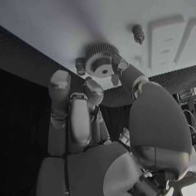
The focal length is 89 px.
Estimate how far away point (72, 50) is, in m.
0.127
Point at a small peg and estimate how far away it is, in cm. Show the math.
Location: (138, 33)
Edge pixels: (135, 24), (141, 44)
Size in pixels = sqrt((141 - 135)^2 + (44 - 24)^2) = 21 px
Real size: about 2.4 cm
Depth = focal length * real size / size in pixels = 89 * 2.4 / 21 = 10.2 cm
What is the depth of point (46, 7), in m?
0.060
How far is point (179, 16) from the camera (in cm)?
8.0
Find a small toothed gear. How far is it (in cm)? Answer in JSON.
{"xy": [101, 59], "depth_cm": 13.1}
